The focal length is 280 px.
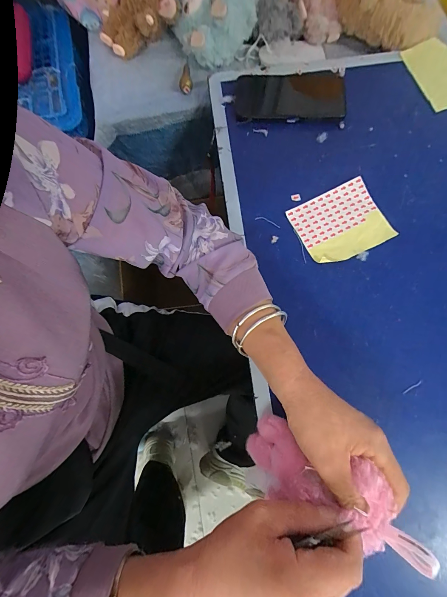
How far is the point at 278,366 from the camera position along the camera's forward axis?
262 millimetres

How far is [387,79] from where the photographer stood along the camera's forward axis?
46.3cm

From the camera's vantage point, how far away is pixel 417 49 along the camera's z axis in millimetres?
460

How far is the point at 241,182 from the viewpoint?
411 mm

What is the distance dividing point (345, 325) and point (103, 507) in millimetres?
480

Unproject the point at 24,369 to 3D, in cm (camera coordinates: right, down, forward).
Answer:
(-17.3, 6.3, 23.8)

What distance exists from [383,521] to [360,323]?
210 mm

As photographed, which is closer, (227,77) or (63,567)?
(63,567)

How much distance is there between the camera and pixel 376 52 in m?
0.47

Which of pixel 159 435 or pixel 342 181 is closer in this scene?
pixel 342 181

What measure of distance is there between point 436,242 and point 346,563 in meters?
0.39

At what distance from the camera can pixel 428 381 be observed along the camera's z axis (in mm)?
332

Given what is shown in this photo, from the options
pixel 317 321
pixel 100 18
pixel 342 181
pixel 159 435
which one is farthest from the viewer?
pixel 159 435

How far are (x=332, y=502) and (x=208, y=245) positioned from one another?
0.885 feet

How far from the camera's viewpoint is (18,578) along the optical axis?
0.24 meters

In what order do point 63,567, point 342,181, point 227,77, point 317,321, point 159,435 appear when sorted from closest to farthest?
point 63,567, point 317,321, point 342,181, point 227,77, point 159,435

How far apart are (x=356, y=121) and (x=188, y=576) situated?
23.14 inches

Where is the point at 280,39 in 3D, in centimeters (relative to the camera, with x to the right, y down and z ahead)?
(9.4, -42.8, 47.3)

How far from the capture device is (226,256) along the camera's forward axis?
31.2 centimetres

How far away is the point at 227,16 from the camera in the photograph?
0.43 metres

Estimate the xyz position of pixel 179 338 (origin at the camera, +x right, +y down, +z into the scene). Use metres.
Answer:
(-0.083, 0.078, 0.518)

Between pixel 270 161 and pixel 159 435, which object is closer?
pixel 270 161

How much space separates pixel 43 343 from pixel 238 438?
0.57 m
